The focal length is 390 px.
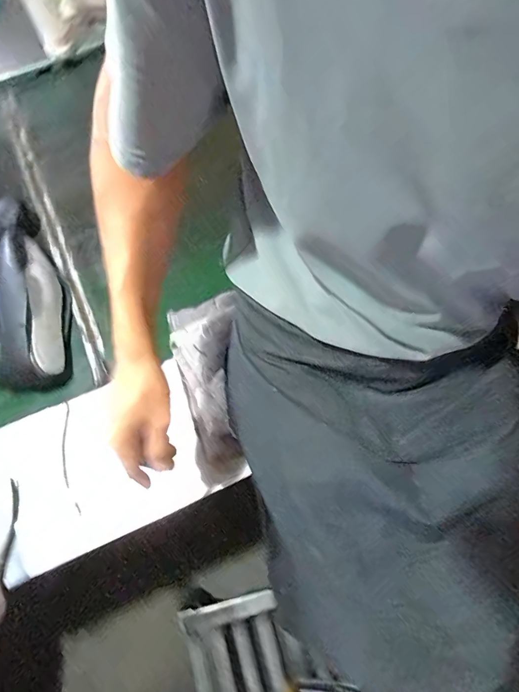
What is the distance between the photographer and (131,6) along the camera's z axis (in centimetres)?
21.0

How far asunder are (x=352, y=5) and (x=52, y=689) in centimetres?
130.5

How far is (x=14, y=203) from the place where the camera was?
74.4 centimetres

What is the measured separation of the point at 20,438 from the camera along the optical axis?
0.595 m

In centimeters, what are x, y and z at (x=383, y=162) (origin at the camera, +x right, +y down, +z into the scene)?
(7.1, -10.5, 24.3)

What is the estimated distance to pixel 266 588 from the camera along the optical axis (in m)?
0.939

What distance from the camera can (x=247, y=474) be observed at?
22.85 inches

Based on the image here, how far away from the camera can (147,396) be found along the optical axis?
37.2 centimetres

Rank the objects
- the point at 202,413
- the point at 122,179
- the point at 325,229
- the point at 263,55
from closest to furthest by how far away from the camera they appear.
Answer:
1. the point at 263,55
2. the point at 325,229
3. the point at 122,179
4. the point at 202,413

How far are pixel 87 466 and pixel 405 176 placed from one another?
55.5 centimetres

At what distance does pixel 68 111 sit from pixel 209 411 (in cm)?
76.7

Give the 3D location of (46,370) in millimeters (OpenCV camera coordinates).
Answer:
(-341, 41, 608)

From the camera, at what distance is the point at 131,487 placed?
0.560m

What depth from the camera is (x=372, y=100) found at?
8.36 inches

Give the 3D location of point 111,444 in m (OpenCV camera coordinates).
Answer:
(-0.144, 0.097, 0.368)

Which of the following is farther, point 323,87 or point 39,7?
point 39,7

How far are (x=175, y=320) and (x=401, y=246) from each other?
41.1 centimetres

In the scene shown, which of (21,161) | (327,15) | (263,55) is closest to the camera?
(327,15)

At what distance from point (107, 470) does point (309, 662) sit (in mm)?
690

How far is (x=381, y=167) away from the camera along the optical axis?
245 mm

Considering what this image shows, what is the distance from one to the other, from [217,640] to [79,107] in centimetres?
127.6

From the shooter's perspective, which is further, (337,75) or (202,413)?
(202,413)
